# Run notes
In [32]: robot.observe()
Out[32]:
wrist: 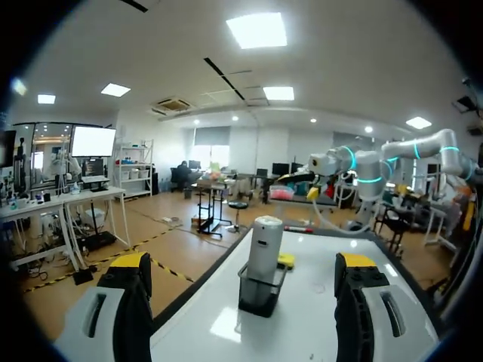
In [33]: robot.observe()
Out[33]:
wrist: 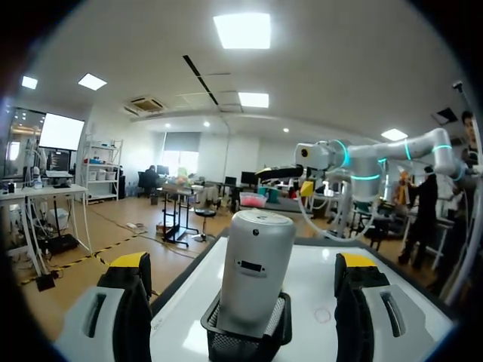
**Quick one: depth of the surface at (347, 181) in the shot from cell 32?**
4.25 m

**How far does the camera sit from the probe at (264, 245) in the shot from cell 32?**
0.23 m

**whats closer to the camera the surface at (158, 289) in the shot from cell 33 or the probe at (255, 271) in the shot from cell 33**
The probe at (255, 271) in the shot from cell 33

